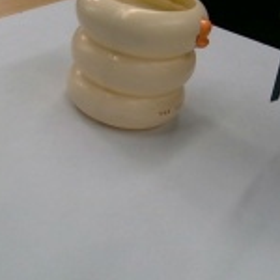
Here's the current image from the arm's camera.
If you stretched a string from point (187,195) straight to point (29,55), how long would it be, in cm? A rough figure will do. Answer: 22 cm
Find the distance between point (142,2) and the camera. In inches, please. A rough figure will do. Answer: 14 in
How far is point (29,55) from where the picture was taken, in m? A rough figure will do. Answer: 0.40 m
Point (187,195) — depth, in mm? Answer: 289 mm
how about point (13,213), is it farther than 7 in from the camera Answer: yes
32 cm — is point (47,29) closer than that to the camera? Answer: no
